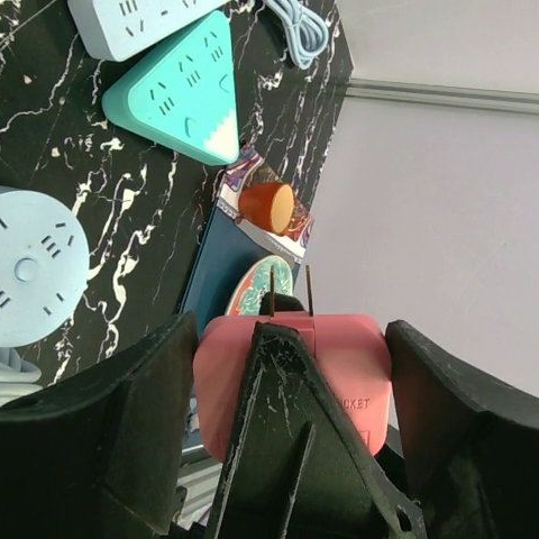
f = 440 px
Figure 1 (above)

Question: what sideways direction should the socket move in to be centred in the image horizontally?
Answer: Right

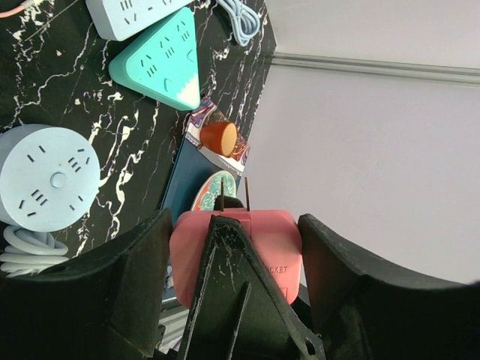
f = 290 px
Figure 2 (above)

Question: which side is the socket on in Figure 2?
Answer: Left

